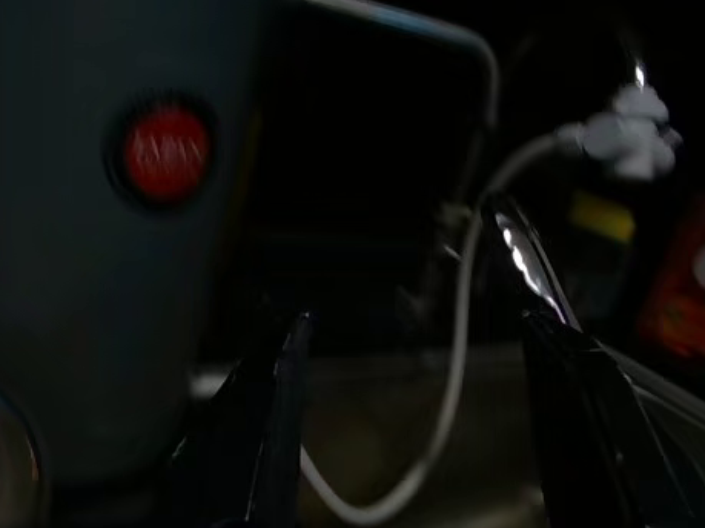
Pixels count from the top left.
Query: Which object lies further away from the lens, the spot at pixel [366, 422] or the spot at pixel [85, 223]?
Result: the spot at pixel [366, 422]
Query: Which of the two, the spot at pixel [234, 123] or the spot at pixel [433, 234], is further from the camera?
Result: the spot at pixel [433, 234]
Query: From this vantage point, how far off is the spot at pixel [72, 220]? A rough figure will do.
Result: 224 mm
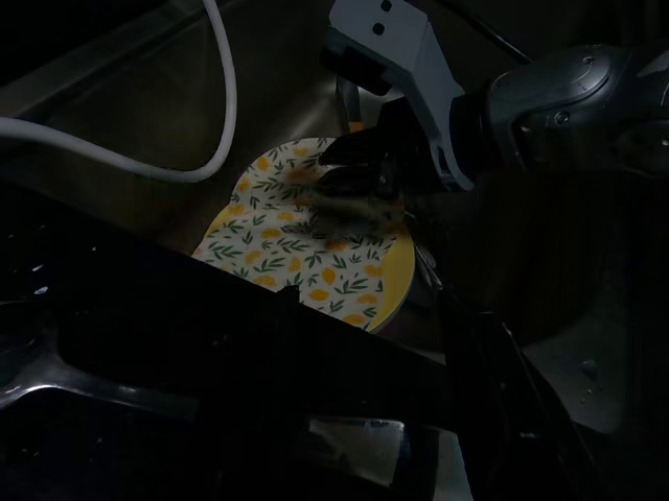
Query: Which object lies further away from the lens, the spot at pixel [316, 111] or the spot at pixel [453, 182]?
Result: the spot at pixel [316, 111]
Query: Which of the two, the spot at pixel [290, 132] or the spot at pixel [444, 252], is further from the camera?
Result: the spot at pixel [290, 132]
Query: From this vantage point, how far off is the spot at pixel [25, 91]? A rough figure will do.
Result: 266 mm
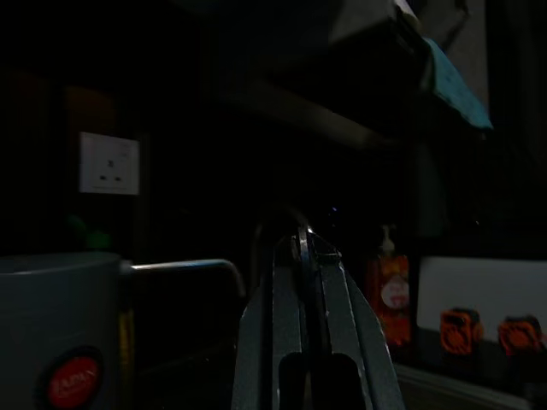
Query: Which object lies further away from the lens, the spot at pixel [170, 366] or the spot at pixel [521, 35]?
Result: the spot at pixel [521, 35]
Query: Which of the two, the spot at pixel [91, 354] or the spot at pixel [422, 34], is further from the camera?
Result: the spot at pixel [422, 34]
Query: From this vantage point, how far off is the spot at pixel [432, 74]? A rough figure will do.
Result: 481 mm
